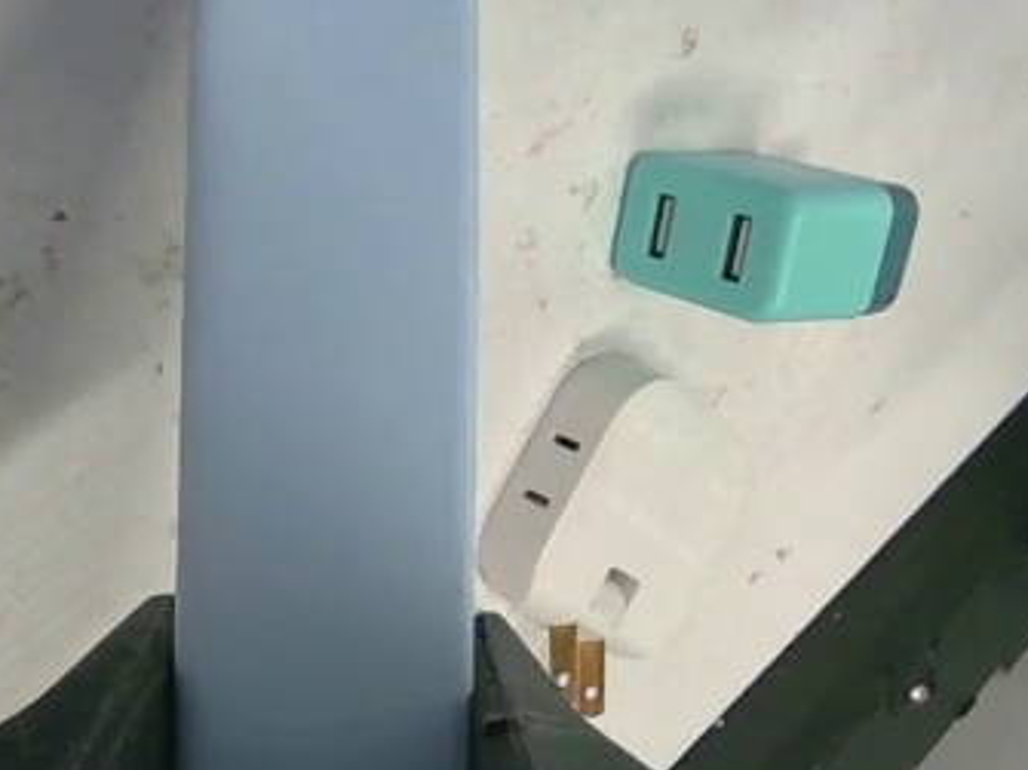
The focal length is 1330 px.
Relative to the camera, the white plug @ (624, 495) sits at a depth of 27.6 cm.
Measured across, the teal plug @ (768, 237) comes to 3.0 cm.
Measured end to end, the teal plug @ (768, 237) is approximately 5.6 cm.
